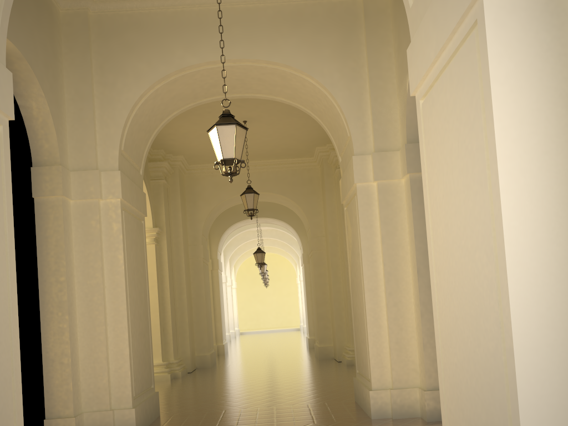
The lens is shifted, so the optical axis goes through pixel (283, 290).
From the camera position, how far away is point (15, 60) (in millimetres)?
6134

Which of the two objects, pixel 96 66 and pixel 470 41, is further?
pixel 96 66

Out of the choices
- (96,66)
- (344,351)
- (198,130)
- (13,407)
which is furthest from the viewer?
(344,351)

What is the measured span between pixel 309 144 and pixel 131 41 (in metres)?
7.79

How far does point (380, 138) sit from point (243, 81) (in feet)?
8.62

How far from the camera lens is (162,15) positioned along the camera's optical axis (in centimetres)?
748

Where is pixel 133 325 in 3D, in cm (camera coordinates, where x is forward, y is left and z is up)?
(759, 235, -54)

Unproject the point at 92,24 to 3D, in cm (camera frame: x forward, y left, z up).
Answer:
(745, 294, 409)

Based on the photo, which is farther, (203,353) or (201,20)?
(203,353)

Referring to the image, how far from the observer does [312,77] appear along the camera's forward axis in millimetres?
7508

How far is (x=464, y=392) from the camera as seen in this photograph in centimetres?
367

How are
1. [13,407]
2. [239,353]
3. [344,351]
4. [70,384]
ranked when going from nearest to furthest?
[13,407] < [70,384] < [344,351] < [239,353]

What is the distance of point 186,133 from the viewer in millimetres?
12990

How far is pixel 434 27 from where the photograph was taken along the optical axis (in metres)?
3.68

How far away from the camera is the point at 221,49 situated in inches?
294

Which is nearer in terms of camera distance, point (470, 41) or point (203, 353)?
point (470, 41)

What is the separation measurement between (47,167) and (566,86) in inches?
254

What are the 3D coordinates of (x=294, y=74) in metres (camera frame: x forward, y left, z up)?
(7.70, -0.16, 3.43)

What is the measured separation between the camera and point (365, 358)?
25.3 ft

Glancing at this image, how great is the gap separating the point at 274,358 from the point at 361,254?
1052cm

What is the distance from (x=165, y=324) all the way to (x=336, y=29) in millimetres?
9195

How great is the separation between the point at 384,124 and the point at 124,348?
5177 mm

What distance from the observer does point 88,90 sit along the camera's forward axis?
731cm
